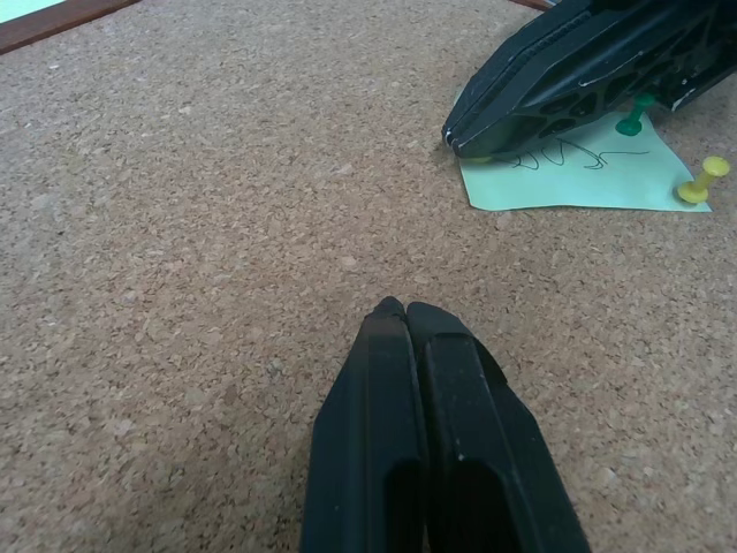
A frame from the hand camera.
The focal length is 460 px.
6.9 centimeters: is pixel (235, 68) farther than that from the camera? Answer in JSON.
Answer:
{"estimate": true}
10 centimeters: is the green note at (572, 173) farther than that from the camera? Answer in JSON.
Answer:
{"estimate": true}
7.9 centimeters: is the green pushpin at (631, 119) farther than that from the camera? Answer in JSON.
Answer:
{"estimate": true}
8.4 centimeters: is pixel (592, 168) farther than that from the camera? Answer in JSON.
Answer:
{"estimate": true}
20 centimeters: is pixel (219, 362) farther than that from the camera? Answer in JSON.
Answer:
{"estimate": false}
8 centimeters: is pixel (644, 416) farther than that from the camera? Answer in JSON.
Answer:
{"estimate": true}
